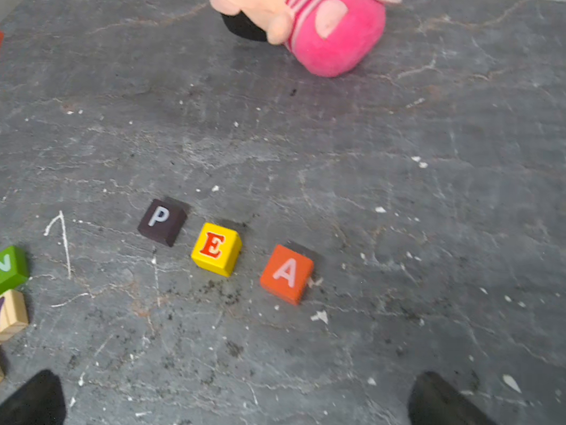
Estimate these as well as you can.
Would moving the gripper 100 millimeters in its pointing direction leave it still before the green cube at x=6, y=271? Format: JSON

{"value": true}

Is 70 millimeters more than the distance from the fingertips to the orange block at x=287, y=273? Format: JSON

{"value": false}

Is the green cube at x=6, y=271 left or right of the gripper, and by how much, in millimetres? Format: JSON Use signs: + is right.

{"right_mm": -202}

